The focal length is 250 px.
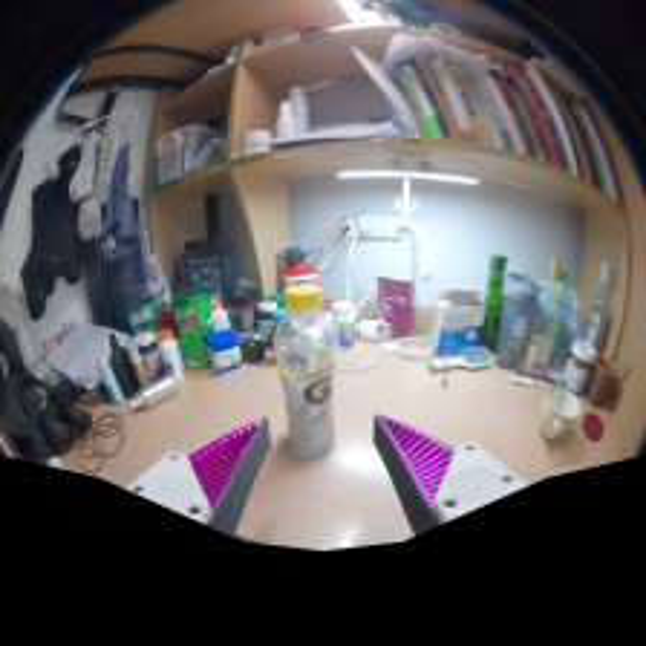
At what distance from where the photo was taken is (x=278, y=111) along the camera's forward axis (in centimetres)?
59.2

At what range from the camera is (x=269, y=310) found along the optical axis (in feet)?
2.06

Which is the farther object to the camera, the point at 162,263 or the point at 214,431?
the point at 162,263

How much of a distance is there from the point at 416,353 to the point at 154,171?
0.96m

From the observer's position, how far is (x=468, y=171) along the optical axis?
1.466 feet

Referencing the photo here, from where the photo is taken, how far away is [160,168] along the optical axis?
540 millimetres

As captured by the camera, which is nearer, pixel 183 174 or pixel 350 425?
pixel 350 425

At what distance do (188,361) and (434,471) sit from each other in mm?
589

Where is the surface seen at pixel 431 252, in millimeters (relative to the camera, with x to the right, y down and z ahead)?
(338, -220, 729)

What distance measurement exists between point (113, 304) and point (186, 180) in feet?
1.40

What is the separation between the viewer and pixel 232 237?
927 millimetres

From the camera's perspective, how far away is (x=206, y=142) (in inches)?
21.01

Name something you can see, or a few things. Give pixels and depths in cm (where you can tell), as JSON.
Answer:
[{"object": "desk", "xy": [333, 491], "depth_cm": 26.6}, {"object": "lit shelf", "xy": [405, 160], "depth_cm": 41.9}, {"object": "water bottle", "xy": [310, 385]}]

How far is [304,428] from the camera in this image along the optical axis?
308 millimetres

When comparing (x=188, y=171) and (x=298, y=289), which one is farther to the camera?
(x=188, y=171)

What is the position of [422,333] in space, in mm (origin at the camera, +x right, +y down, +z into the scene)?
(286, 34, 699)

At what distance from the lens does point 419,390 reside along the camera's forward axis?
0.46 meters

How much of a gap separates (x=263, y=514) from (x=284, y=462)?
9.2cm
